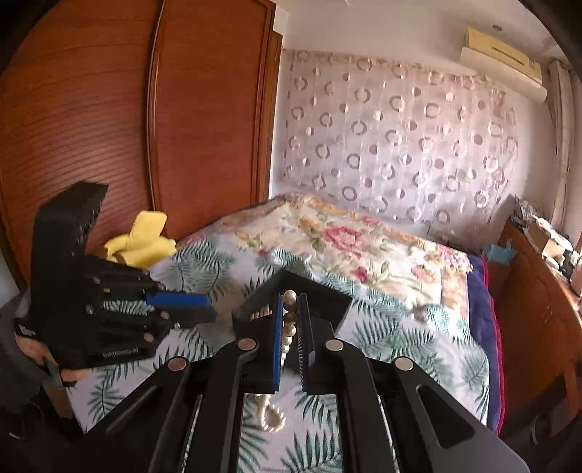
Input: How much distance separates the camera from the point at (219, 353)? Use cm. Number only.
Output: 7.2
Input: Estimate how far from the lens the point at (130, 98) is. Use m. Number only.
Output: 0.553
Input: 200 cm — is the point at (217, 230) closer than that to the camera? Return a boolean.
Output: true
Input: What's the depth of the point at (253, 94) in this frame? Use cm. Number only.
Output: 107.9
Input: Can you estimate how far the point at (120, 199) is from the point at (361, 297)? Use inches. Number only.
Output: 40.0
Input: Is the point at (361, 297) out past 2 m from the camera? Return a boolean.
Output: false
